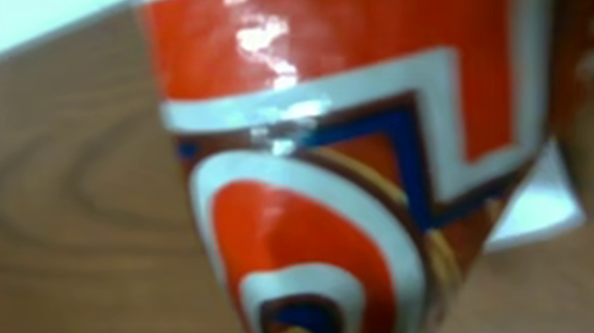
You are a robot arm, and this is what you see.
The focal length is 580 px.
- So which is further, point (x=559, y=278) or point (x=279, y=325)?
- Given point (x=559, y=278) and point (x=279, y=325), the farther one from the lens is point (x=559, y=278).
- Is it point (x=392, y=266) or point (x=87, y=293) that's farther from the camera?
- As for point (x=392, y=266) and point (x=87, y=293), the farther away is point (x=87, y=293).
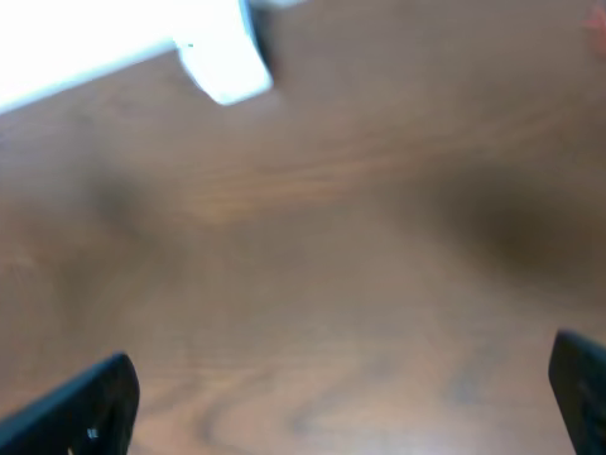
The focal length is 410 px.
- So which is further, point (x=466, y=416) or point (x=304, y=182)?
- Given point (x=466, y=416) and point (x=304, y=182), the farther one from the lens is point (x=304, y=182).
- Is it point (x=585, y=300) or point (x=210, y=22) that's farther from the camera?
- As for point (x=585, y=300) and point (x=210, y=22), the farther away is point (x=210, y=22).
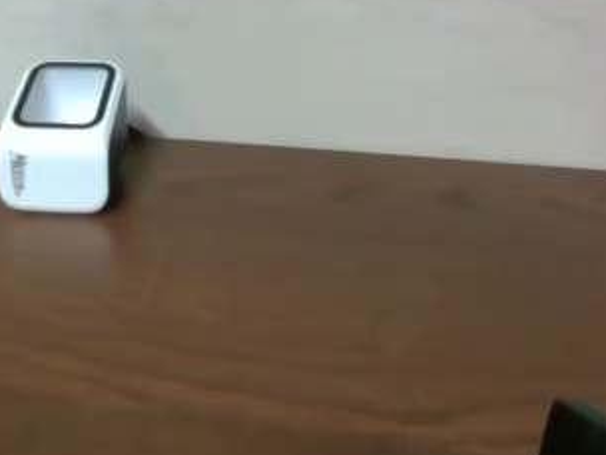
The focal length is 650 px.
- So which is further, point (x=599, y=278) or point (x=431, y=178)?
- Given point (x=599, y=278) and point (x=431, y=178), the farther one from the lens is point (x=431, y=178).
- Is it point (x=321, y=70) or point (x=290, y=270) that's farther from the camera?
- As for point (x=321, y=70) and point (x=290, y=270), the farther away is point (x=321, y=70).
